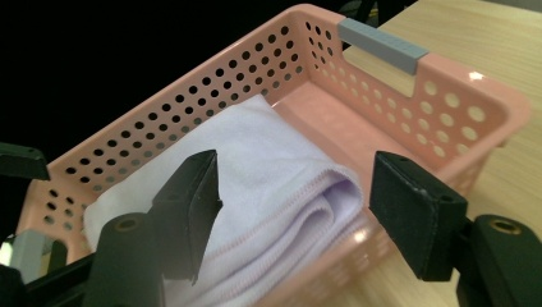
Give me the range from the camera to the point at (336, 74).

25.9 cm.

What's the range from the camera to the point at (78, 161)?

25.0 cm.

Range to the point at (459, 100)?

15.1 cm.

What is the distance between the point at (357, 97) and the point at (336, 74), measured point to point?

3.1 cm.

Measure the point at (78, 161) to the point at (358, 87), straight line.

25.8 cm.

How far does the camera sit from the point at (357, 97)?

24.7 cm.

